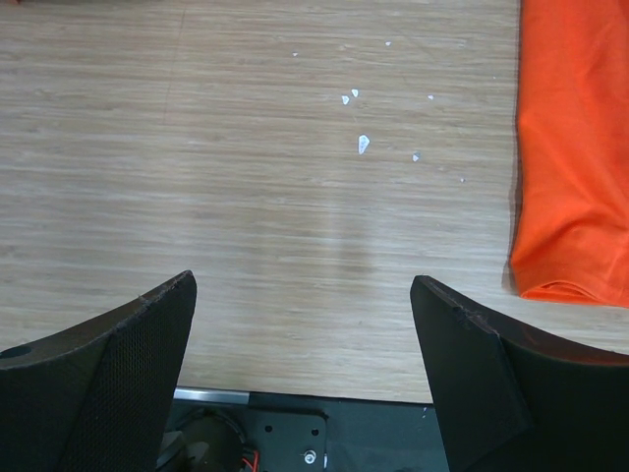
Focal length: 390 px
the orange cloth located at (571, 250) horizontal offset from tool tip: right 215 millimeters
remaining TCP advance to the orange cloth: 110 millimeters
